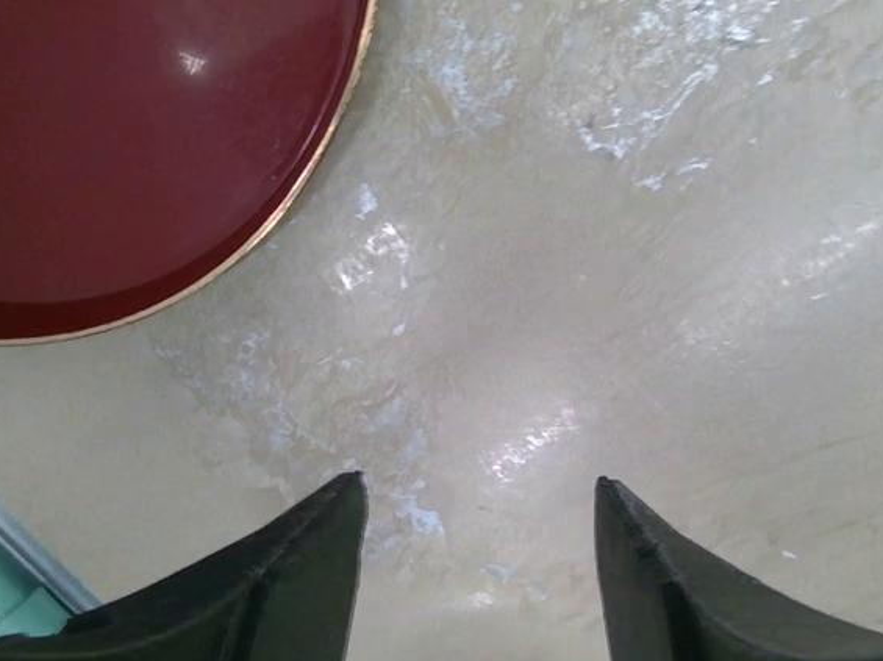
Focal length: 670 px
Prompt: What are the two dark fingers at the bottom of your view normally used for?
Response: They are used for gripping and picking up objects.

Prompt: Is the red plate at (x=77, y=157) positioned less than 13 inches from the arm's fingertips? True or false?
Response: True.

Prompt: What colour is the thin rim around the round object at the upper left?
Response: The rim is gold.

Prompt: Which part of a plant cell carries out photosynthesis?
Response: The chloroplast

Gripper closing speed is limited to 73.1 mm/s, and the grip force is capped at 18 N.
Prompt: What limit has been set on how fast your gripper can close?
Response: The gripper closing speed is limited to 73.1 mm/s.

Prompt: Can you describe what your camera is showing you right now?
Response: I'm looking at a pale, mottled, shiny surface with my two dark gripper fingers reaching in from the bottom edge. Part of a round, glossy object with a thin rim is in the upper left. A bit of something with a straight grey edge shows in the lower left corner.

